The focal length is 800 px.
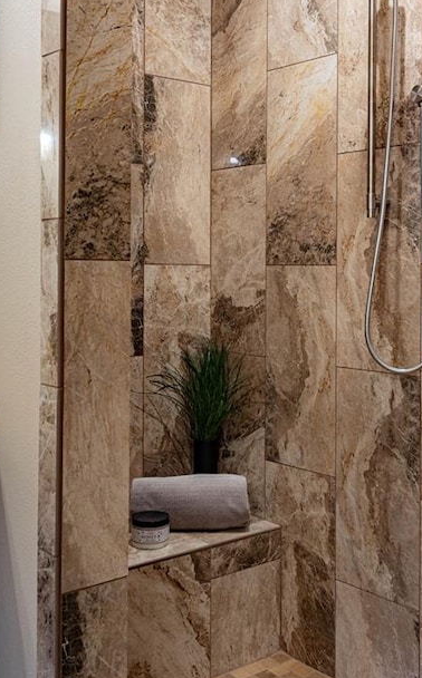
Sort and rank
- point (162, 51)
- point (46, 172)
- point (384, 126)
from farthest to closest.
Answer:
point (162, 51), point (384, 126), point (46, 172)

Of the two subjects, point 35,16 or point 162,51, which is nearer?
point 35,16

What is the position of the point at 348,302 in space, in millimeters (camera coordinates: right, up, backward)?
(411, 109, -2365)

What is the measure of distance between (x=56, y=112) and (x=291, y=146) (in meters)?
1.19

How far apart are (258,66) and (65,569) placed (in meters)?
1.78

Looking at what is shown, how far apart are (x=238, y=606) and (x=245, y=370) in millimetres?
745

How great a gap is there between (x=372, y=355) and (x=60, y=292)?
1.01 m

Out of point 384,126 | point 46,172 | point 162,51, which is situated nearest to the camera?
point 46,172

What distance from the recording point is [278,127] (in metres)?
2.57

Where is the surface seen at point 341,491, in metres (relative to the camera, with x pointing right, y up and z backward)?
(0.39, -0.45, -2.42)

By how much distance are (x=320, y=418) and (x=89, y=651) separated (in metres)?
1.11

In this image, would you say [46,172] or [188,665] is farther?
[188,665]

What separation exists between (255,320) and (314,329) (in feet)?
0.92

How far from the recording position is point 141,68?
2637 mm

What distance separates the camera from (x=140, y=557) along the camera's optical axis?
238 centimetres

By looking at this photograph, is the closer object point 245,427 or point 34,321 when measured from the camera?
point 34,321

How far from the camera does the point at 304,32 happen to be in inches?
96.4

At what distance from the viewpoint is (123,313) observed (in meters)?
1.60

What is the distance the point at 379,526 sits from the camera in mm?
2298

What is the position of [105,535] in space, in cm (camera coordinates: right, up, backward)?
(-20, -38, -161)

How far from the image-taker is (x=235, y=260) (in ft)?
9.10

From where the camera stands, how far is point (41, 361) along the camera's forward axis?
159 centimetres

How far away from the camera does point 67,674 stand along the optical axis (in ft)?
5.16
